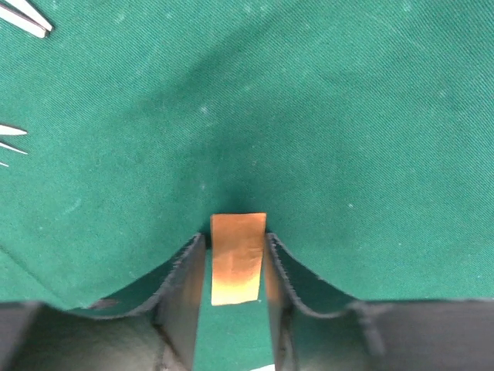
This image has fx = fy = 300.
Prompt: Guess how far the tan strip is from the lens. Give it in millimeters. No need to be exact.
Response: 142

Prompt: Any idea how wide the tan strip is (millimeters)? No need to be exact.
Response: 24

